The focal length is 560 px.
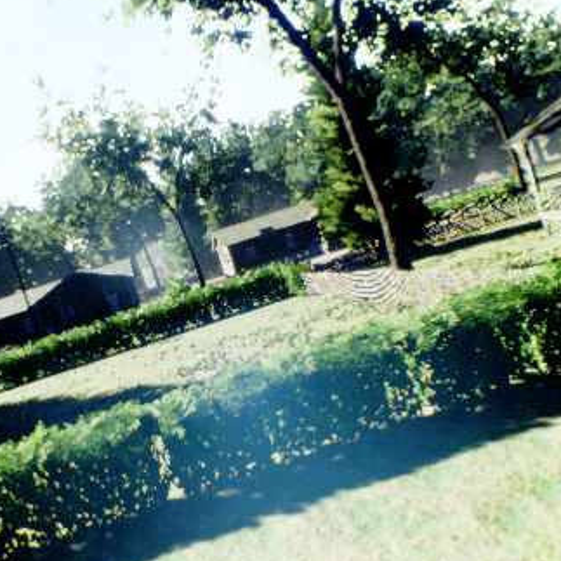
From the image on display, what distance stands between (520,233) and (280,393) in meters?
26.2

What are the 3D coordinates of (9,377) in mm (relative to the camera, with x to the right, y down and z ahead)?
(-16871, 6092, 32019)

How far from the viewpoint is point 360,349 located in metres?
9.47

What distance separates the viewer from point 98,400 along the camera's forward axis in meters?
19.4

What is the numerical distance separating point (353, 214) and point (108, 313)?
116 feet

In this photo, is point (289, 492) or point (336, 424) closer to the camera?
point (289, 492)

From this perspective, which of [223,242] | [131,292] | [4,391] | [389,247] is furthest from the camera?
[223,242]

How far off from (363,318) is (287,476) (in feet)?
40.0

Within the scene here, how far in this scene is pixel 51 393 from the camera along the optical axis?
24633 mm

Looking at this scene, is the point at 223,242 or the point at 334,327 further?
the point at 223,242

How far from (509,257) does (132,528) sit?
67.6 feet

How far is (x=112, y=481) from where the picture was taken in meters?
8.49

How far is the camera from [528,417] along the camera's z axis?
9.22 m

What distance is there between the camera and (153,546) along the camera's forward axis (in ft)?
25.9

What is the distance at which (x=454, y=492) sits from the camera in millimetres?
7527

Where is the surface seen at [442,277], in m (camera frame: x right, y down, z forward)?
(4.52, -0.04, 17.24)

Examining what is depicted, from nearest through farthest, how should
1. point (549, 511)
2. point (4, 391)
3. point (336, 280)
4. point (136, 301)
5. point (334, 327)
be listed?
1. point (549, 511)
2. point (334, 327)
3. point (336, 280)
4. point (4, 391)
5. point (136, 301)

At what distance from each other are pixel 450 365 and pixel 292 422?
2.76 meters

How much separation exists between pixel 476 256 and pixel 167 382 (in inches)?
649

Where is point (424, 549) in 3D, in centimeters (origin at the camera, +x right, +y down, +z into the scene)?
(156, 303, 644)

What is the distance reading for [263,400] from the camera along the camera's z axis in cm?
987

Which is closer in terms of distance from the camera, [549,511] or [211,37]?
[549,511]

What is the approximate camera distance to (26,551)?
8081mm
